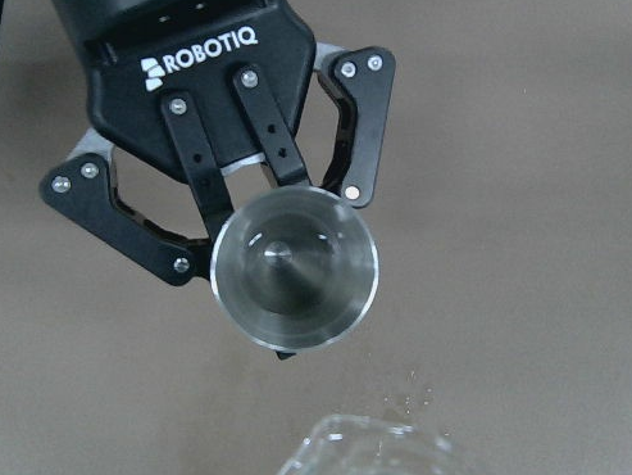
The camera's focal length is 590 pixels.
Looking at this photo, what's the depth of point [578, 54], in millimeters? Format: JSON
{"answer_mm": 420}
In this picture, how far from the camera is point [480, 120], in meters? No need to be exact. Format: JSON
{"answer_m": 0.41}
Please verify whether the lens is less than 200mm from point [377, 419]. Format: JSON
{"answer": false}
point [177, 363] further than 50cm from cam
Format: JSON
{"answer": false}
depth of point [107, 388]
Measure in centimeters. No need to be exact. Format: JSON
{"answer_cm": 37}
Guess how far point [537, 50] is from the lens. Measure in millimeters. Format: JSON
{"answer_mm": 419}
